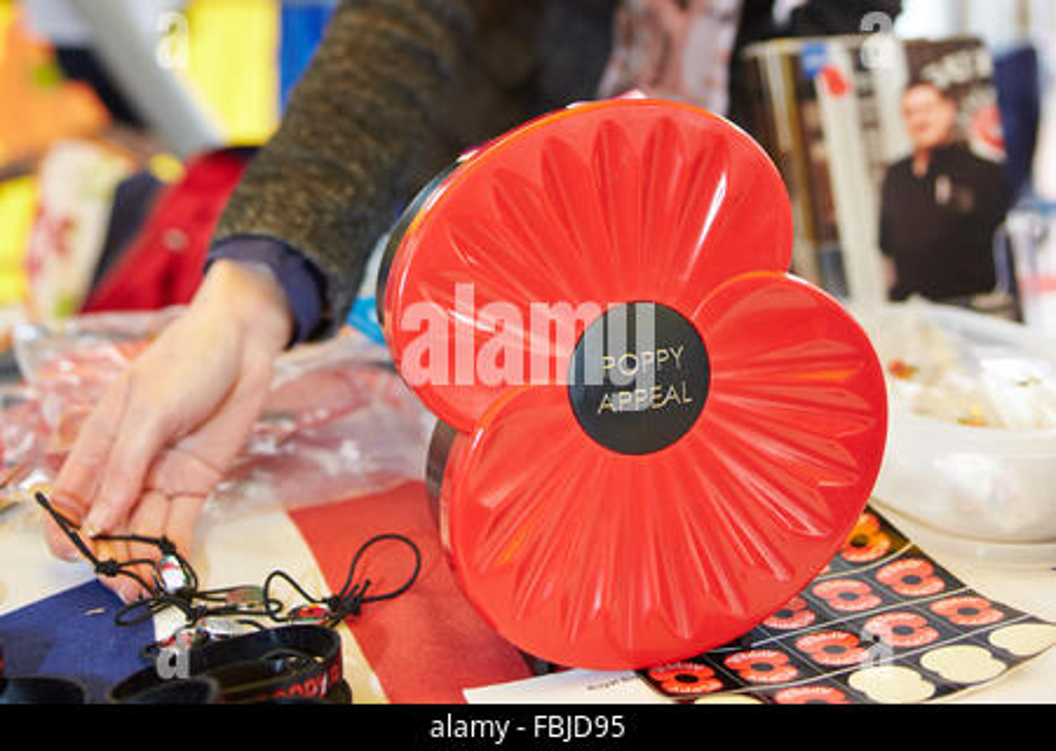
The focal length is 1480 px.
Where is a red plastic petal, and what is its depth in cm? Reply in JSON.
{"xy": [578, 235], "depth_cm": 47.8}
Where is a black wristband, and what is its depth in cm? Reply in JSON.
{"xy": [259, 667], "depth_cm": 48.8}
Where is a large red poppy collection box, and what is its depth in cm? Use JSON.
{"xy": [627, 386], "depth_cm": 48.7}
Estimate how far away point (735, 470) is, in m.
0.504
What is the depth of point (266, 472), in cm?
67.3
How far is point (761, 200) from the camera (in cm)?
49.7
